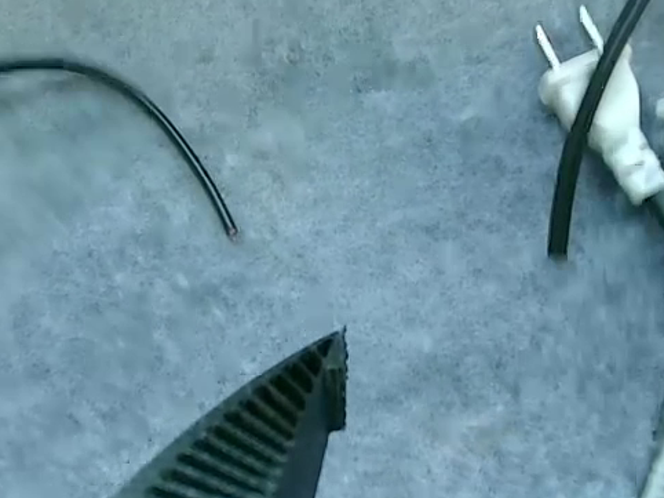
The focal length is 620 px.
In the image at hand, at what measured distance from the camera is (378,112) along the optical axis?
0.185 metres

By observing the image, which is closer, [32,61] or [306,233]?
[306,233]

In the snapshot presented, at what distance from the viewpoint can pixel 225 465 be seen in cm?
9.3

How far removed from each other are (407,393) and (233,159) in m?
0.088

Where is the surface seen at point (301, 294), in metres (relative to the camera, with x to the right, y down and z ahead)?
(-0.009, 0.013, 0.181)

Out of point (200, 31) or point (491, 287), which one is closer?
point (491, 287)

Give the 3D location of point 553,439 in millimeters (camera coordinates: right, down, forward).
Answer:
(57, 49, 156)

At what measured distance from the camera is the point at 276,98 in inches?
7.67

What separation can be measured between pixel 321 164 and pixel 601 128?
0.078 metres

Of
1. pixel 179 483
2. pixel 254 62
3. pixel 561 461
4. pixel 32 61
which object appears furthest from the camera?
pixel 32 61

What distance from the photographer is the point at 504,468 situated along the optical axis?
6.22 inches

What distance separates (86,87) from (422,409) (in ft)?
0.497

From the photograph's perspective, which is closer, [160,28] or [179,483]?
[179,483]

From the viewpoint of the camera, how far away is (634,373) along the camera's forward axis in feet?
0.504

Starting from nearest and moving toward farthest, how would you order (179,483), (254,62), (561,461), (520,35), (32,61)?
1. (179,483)
2. (561,461)
3. (520,35)
4. (254,62)
5. (32,61)

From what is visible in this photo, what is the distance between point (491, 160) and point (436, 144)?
0.017 meters

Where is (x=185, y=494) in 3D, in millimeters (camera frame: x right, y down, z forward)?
(-20, 34, 87)

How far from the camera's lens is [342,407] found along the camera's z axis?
0.124m

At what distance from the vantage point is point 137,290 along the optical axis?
19.7 cm

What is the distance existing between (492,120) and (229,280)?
0.295 ft

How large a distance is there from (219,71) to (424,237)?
8.6cm

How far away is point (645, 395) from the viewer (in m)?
0.152

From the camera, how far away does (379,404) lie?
170 millimetres
